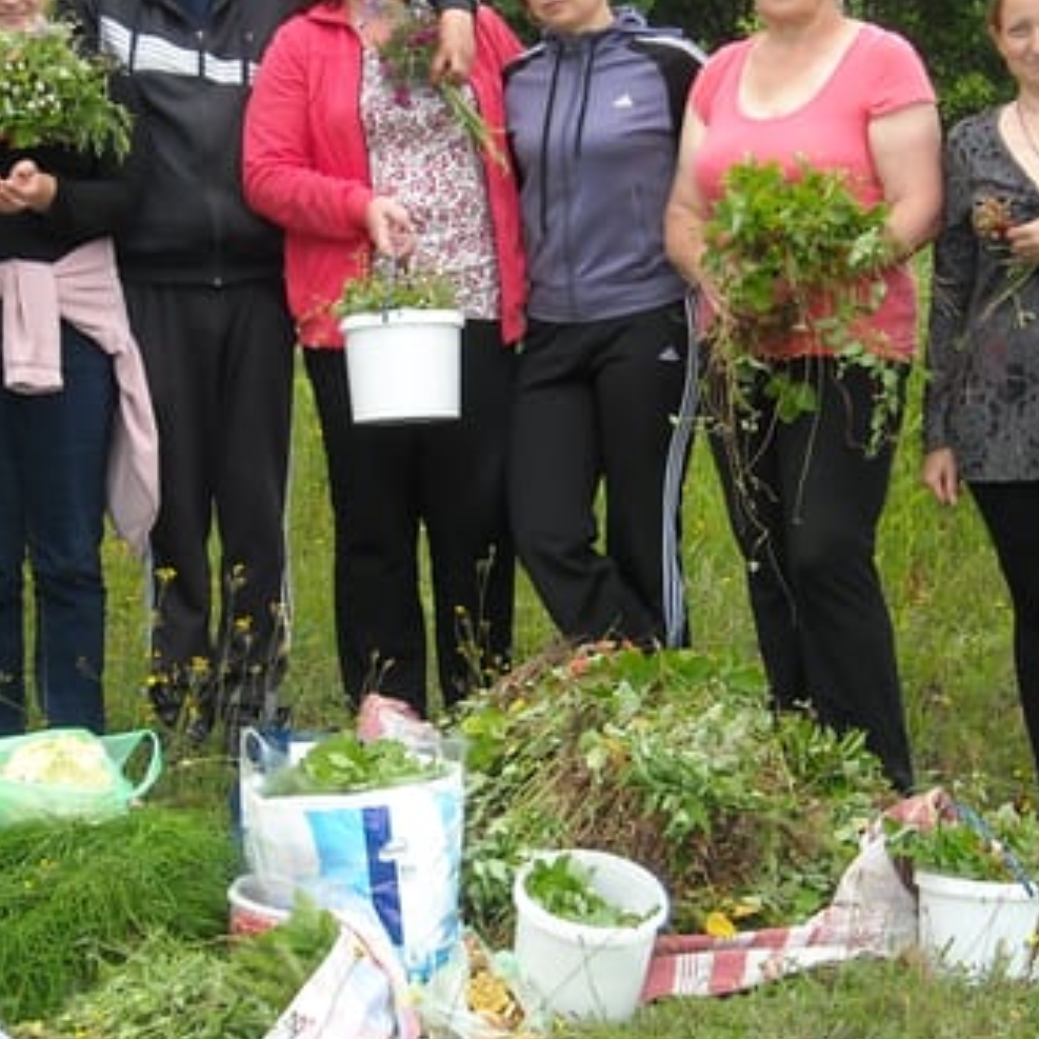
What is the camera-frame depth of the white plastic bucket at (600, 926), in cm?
373.4
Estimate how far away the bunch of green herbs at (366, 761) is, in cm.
393.2
